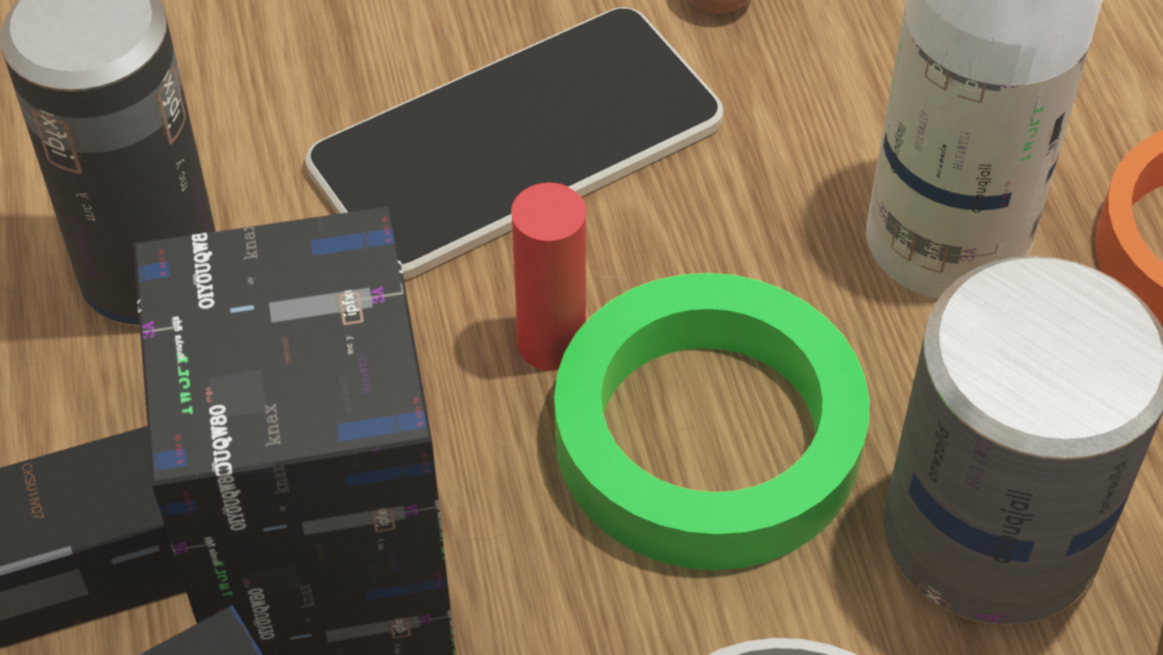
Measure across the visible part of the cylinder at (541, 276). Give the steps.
Actual size ~ 2.4 cm
Edges: (514, 276), (585, 276)
Size in the image = 585 - 514 = 71 px
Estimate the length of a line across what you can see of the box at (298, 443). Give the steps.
Actual size ~ 6.5 cm
Edges: (150, 460), (430, 429)
Size in the image = sqrt((430 - 150)**2 + (460 - 429)**2) = 282 px
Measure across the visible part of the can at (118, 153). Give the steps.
Actual size ~ 5.2 cm
Edges: (41, 171), (193, 136)
Size in the image = sqrt((193 - 41)**2 + (171 - 136)**2) = 156 px
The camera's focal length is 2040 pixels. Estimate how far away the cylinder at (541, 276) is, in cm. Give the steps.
Distance from the camera = focal length * actual size / size in the image = 2040 * 2.4 / 71 = 69.0 cm
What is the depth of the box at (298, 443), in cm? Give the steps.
Distance from the camera = focal length * actual size / size in the image = 2040 * 6.5 / 282 = 47.0 cm
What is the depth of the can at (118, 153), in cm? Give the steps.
Distance from the camera = focal length * actual size / size in the image = 2040 * 5.2 / 156 = 68.0 cm
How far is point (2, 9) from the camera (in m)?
0.84
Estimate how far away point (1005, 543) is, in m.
0.63
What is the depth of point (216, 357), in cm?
48.7
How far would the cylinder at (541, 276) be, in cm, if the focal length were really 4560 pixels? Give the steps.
Distance from the camera = focal length * actual size / size in the image = 4560 * 2.4 / 71 = 154.1 cm
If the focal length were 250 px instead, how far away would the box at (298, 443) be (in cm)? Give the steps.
Distance from the camera = focal length * actual size / size in the image = 250 * 6.5 / 282 = 5.8 cm
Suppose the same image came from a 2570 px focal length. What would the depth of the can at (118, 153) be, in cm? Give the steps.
Distance from the camera = focal length * actual size / size in the image = 2570 * 5.2 / 156 = 85.7 cm
